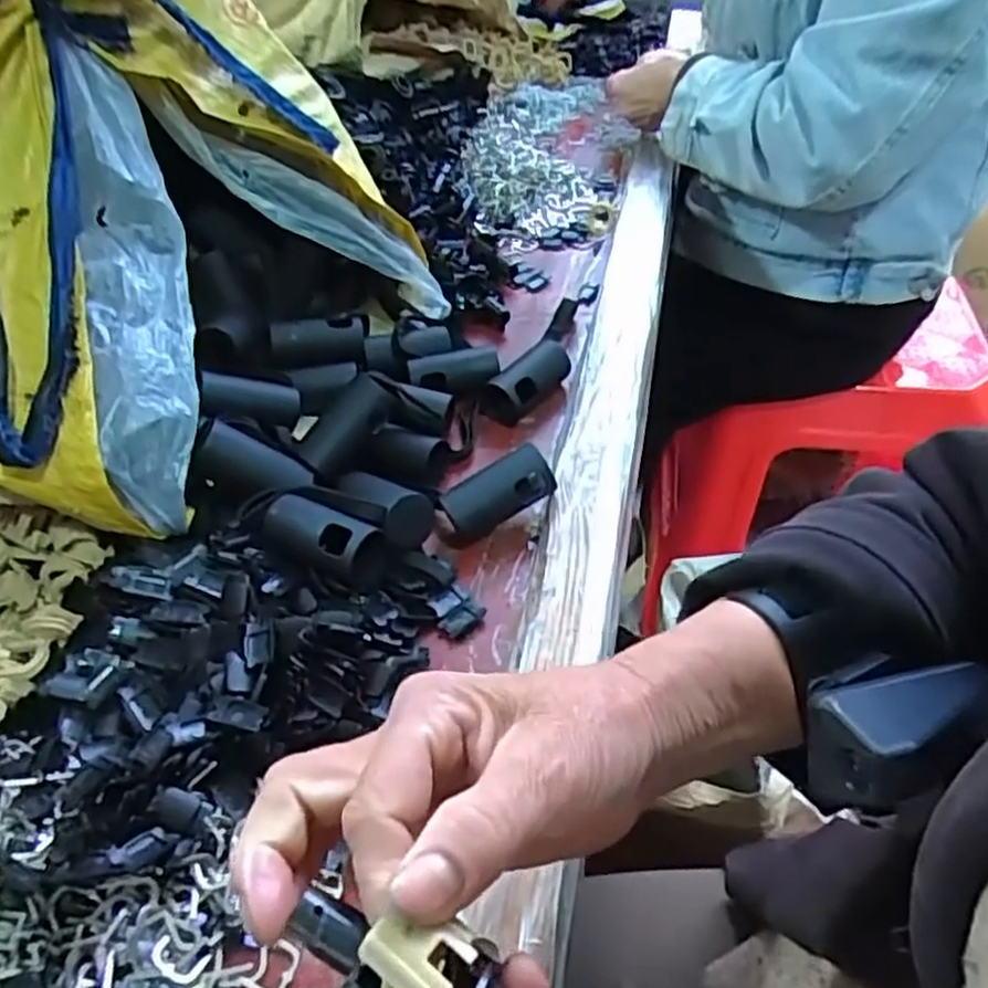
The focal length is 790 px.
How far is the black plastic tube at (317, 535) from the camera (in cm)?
40.0
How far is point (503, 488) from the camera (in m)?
0.42
